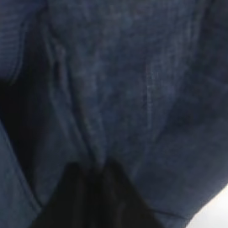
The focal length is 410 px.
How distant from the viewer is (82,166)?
0.375ft

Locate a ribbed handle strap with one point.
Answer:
[11,23]

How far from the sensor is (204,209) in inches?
12.93

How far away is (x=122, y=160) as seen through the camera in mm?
131

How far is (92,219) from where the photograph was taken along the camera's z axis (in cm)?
11.1

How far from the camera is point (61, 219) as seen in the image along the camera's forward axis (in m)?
0.088

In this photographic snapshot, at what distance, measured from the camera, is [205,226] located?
32.2 cm
